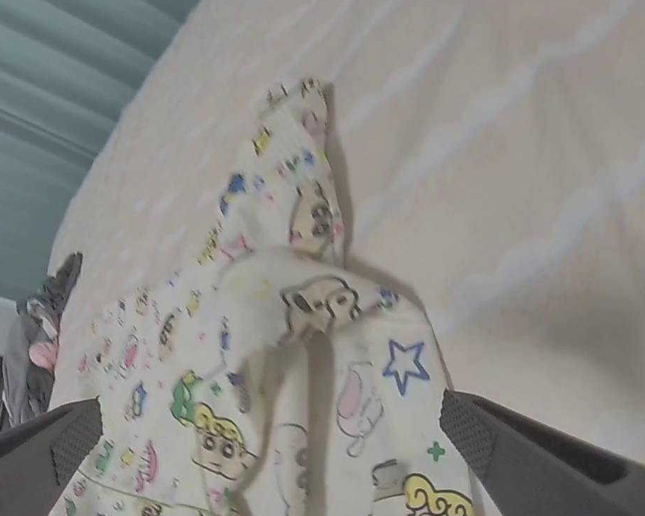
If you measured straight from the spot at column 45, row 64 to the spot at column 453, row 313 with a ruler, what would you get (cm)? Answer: 167.5cm
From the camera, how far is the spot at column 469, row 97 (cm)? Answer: 19.2cm
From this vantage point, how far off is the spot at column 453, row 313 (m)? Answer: 0.168m
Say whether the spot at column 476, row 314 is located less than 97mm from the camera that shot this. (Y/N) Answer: N
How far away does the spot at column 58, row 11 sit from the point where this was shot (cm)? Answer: 94.2cm
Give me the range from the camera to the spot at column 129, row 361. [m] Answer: 0.389m
